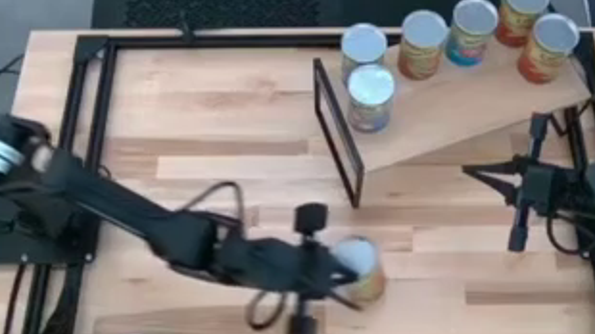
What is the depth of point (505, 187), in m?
0.794
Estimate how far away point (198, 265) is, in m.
0.752
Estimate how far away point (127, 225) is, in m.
0.707
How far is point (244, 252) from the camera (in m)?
0.704
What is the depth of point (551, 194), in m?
0.731
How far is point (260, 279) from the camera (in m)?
0.704
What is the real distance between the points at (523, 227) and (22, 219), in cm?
69.6
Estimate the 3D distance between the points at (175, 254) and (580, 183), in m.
0.507
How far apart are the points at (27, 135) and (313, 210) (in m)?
0.370
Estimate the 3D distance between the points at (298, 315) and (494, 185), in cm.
31.0
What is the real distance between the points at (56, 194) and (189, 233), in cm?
16.2
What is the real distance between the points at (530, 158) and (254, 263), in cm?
37.4
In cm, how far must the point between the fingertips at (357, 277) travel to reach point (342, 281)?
3.3
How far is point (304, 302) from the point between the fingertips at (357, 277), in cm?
9.5
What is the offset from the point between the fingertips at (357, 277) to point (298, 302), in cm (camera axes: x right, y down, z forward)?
-8.3, 1.9, -5.8
